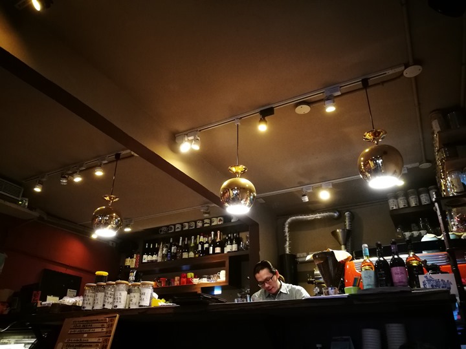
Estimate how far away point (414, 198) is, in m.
3.85
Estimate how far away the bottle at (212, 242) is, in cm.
481.6
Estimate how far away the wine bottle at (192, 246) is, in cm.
514.7
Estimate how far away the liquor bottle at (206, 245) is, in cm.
488.2
